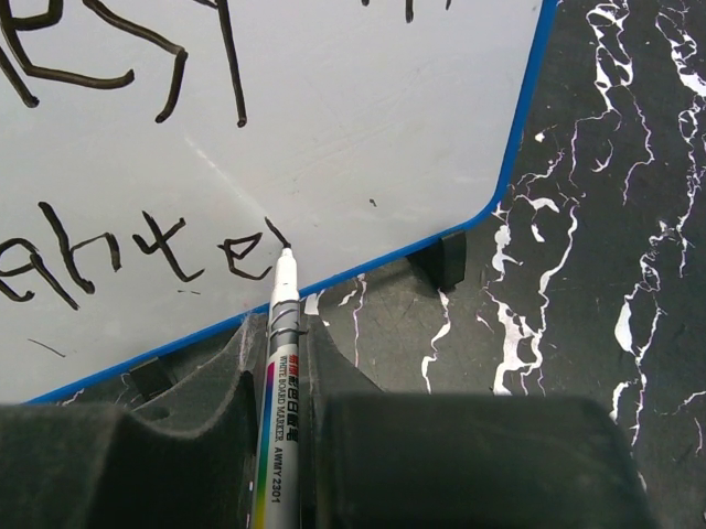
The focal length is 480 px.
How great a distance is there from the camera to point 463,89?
178 millimetres

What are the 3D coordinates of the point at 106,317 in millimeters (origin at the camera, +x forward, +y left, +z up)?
(173, 93, -20)

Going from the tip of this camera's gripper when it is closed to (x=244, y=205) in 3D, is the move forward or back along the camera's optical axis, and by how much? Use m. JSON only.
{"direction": "forward", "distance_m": 0.020}

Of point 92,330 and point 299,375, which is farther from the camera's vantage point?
point 92,330

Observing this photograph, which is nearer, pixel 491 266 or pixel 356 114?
pixel 356 114

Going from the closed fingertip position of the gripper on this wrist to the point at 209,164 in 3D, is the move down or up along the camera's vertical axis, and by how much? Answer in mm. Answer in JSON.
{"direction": "up", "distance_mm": 51}

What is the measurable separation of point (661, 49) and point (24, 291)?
0.404 m

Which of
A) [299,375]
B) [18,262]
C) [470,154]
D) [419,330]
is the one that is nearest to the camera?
[299,375]

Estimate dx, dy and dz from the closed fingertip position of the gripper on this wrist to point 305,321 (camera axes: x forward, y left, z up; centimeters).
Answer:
(-1.4, -0.8, 0.3)

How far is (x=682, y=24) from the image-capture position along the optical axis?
356 mm

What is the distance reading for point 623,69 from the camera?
332 mm

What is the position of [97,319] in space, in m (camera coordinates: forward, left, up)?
(0.171, 0.096, -0.021)

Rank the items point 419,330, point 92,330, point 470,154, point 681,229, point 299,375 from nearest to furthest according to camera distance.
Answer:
point 299,375
point 92,330
point 470,154
point 419,330
point 681,229

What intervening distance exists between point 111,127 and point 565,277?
22.9cm

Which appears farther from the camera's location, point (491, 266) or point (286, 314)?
point (491, 266)

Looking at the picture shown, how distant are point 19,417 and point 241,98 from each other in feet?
0.407

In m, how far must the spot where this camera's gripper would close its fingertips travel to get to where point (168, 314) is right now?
0.065

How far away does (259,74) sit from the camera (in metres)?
0.137

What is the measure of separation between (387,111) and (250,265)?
78 millimetres

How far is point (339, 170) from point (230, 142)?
45 mm

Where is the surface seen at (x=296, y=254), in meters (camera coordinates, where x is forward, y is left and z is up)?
(0.197, 0.024, 0.004)

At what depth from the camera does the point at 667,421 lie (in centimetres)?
23.7

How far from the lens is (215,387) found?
85 mm

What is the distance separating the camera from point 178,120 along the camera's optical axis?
134mm

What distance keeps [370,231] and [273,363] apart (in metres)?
0.105

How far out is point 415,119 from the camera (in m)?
0.178

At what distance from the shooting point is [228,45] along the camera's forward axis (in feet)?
0.416
